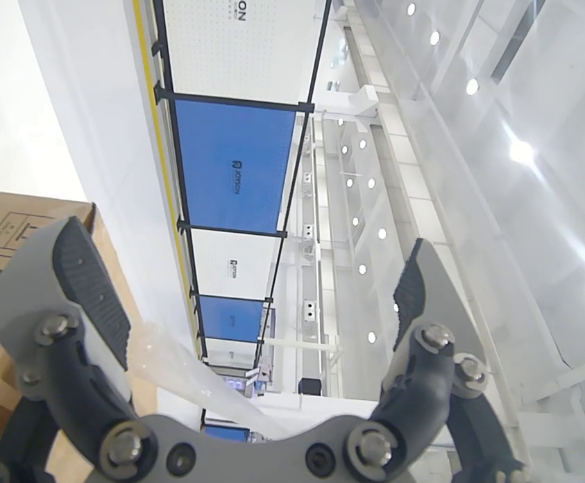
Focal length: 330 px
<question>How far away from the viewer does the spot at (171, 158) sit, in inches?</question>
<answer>roughly 107.1 in</answer>
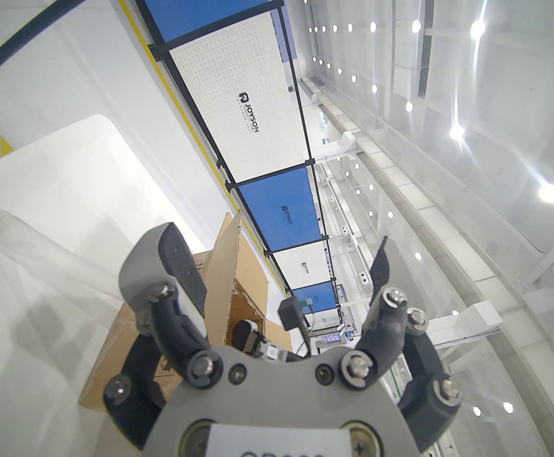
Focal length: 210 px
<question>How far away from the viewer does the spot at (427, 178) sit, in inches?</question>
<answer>roughly 310.9 in</answer>
